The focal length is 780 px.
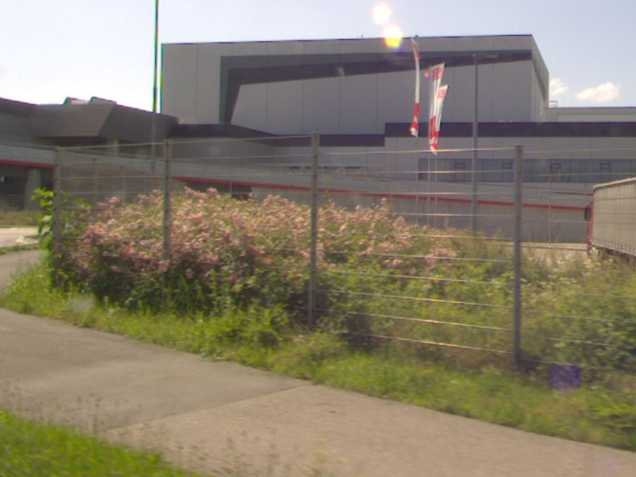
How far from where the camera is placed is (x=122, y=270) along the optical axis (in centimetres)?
1109

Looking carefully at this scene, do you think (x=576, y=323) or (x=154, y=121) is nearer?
(x=576, y=323)

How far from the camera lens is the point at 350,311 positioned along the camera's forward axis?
8.42 m

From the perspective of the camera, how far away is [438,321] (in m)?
7.93

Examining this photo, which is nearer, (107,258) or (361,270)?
(361,270)

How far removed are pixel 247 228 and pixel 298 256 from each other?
665mm

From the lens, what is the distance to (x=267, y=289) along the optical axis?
895 cm

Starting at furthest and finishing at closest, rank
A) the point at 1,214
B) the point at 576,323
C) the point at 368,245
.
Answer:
the point at 1,214 > the point at 368,245 > the point at 576,323

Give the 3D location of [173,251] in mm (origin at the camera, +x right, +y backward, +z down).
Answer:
(-1740, -10335, 135)

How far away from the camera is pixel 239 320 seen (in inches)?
334

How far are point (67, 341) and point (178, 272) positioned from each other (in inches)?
67.5

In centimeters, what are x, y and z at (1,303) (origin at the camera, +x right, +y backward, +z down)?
(-413, -1165, 81)

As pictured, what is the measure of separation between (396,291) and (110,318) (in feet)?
11.0

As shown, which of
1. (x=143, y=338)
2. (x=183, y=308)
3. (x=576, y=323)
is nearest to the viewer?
(x=576, y=323)

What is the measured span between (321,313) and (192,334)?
1327 mm

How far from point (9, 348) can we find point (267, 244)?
2.65 meters

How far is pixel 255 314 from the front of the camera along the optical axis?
28.0ft

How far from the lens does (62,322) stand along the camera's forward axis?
33.0 feet

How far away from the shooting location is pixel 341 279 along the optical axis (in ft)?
28.8

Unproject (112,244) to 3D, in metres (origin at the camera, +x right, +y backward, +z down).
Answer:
(-2.68, -11.33, 0.05)

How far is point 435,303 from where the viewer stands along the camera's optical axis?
9307 mm

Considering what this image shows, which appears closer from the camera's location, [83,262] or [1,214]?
[83,262]

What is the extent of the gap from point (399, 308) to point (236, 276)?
2.11 m
